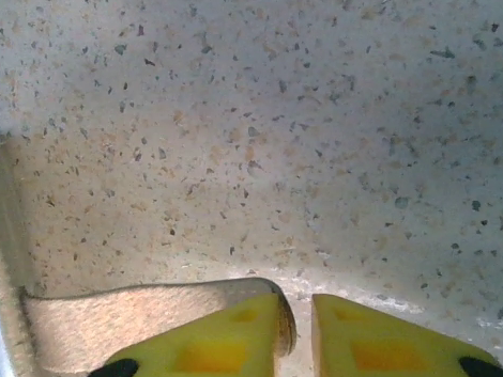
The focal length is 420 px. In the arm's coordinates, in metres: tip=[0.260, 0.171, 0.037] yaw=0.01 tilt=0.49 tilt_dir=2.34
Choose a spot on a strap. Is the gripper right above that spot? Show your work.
Strap: at (139, 321)
Where the gripper would land: (329, 271)
Offset right in the image ≈ -0.061 m
Offset up in the image ≈ -0.021 m
Image right, in the arm's axes = (cos(yaw), sin(yaw)) = (cos(0.01), sin(0.01)) = (1.000, 0.010)
Image up, in the arm's axes = (-sin(yaw), cos(yaw)) = (-0.010, 1.000)
Move = offset right · image right + offset up · image up = -0.061 · (1.000, 0.010) + (-0.021) · (-0.010, 1.000) = (-0.061, -0.022) m
New position = tip + move = (0.260, 0.171) + (-0.061, -0.022) = (0.199, 0.149) m
Length of the move = √((-0.061)² + (-0.022)²) = 0.065 m
Lined up (within 0.02 m)? 0.065 ≥ 0.02, so no
